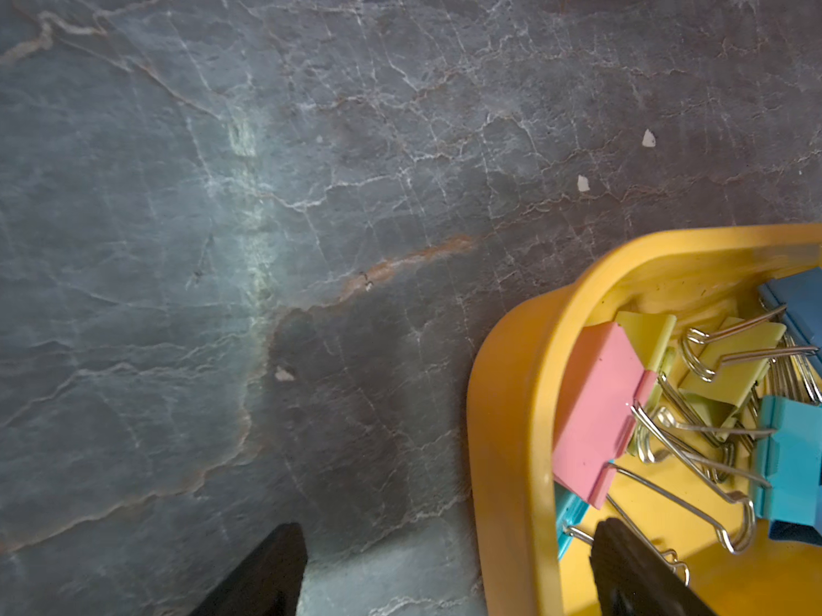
Planning a pinch grasp: is the teal clip seen at 789,453 narrower than the 3 in finger gap? Answer yes or no.
Yes.
What is the distance between the camera and the teal clip seen at 789,453? [inches] A rough figure will do.
Roughly 7 in.
In this picture, how far from the camera is the pink binder clip seen at 609,380? [inches] A rough figure will do.
Roughly 5 in.
